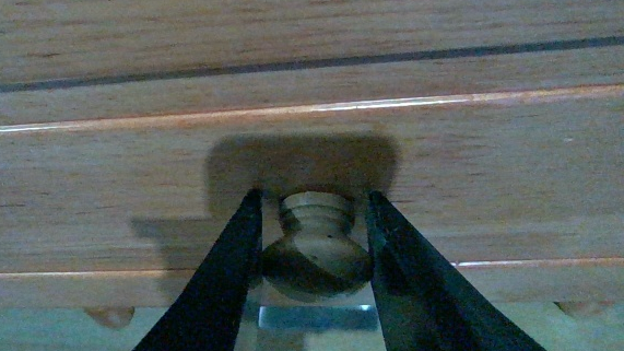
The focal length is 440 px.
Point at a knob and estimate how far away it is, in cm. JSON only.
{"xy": [314, 255], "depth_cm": 8.7}
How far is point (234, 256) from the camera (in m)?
0.07
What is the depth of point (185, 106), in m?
0.08
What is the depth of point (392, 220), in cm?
8.0
